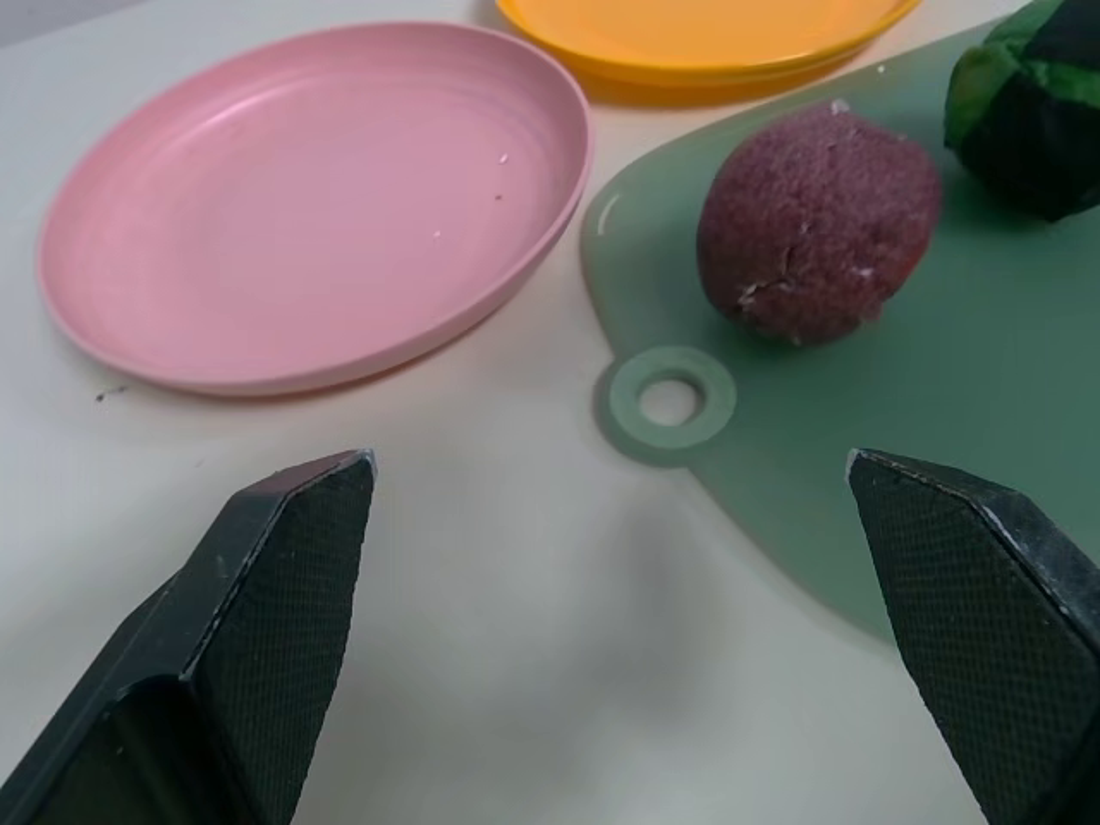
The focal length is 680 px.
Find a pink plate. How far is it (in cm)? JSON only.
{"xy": [310, 207], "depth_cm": 26.1}
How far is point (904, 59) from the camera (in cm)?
27.2
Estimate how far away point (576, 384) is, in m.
0.200
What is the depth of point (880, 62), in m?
0.272
